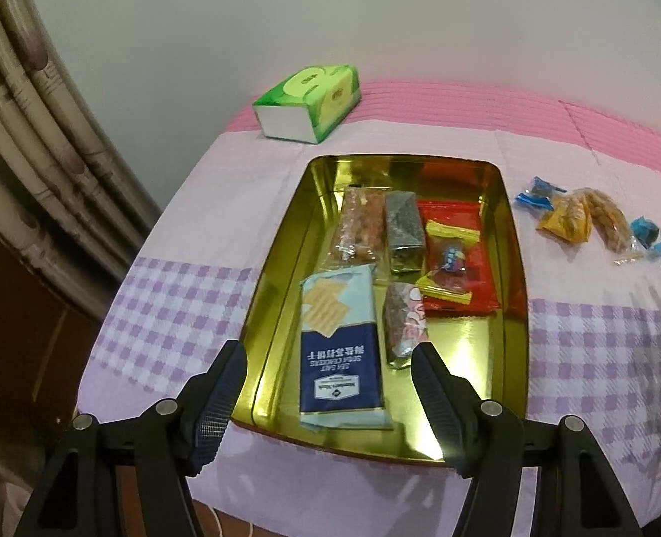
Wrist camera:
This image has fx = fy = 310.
> What's the length of the vector from point (241, 205) to the gold tin at (272, 327) (cm)?
Roughly 16.9 centimetres
> Where along the depth axis is the gold tin at (272, 327), counting from the camera (cm)?
Roughly 22.2 centimetres
> Report the depth value at point (485, 184). Use cm.
Roughly 24.9 centimetres
> Give me the range from the camera to point (241, 205). Use cm.
Roughly 33.2 centimetres
> closer one? point (102, 275) / point (467, 403)
Point (467, 403)
> Using depth, how far is point (440, 173) from point (239, 153) (cm)?
Roughly 27.9 centimetres
> Compute the norm of the vector from point (467, 403) to point (485, 184). Use cm.
Roughly 23.3 centimetres
> Which is closer to the camera if you compare point (440, 173) and point (239, 153)?
Point (440, 173)
